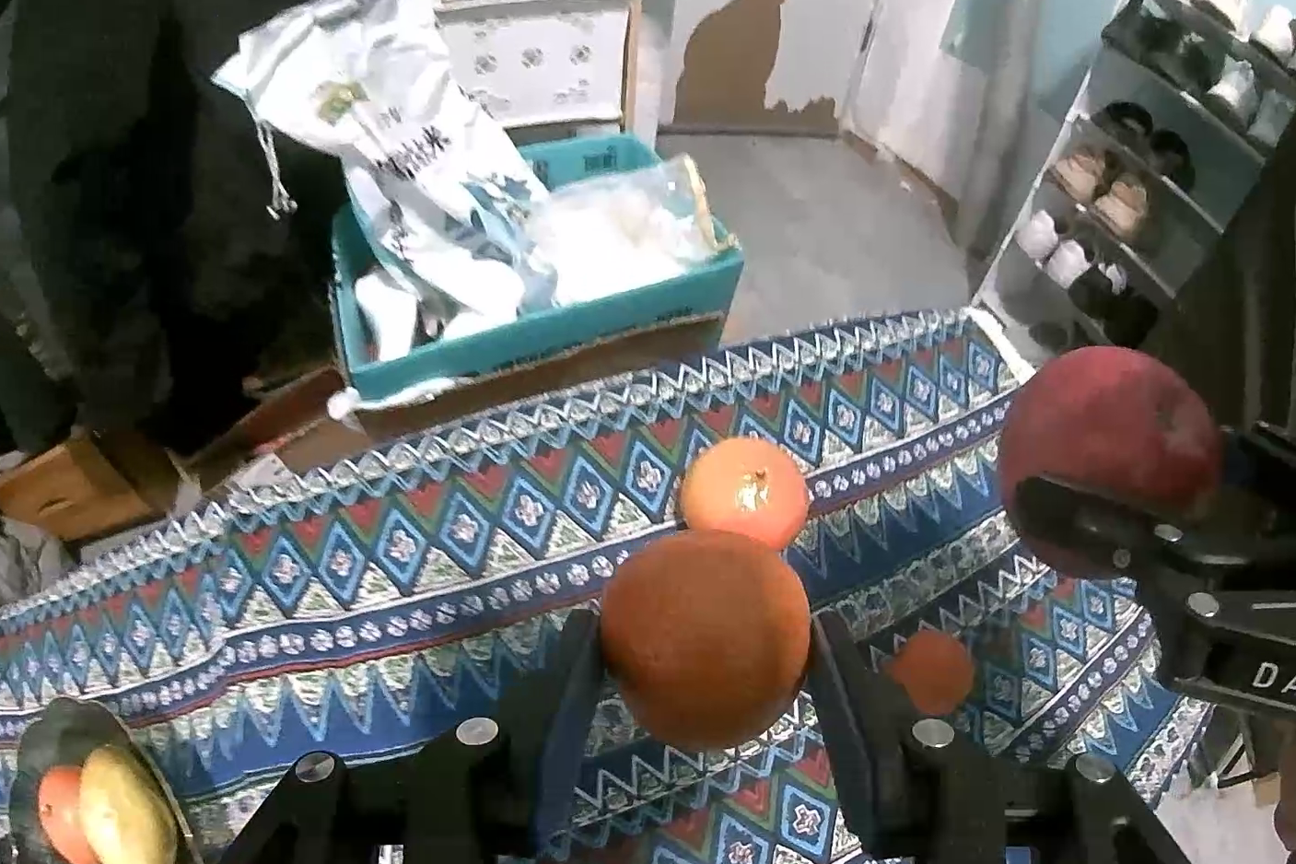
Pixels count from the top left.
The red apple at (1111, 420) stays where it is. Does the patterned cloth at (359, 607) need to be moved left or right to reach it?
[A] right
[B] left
A
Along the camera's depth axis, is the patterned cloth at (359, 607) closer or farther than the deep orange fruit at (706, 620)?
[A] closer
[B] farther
B
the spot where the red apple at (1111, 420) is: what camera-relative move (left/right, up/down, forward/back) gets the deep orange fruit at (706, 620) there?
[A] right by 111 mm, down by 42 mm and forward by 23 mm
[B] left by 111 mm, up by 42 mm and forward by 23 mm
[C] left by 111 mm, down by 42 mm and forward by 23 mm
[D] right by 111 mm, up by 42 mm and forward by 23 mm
D
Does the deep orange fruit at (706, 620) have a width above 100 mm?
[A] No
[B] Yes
A
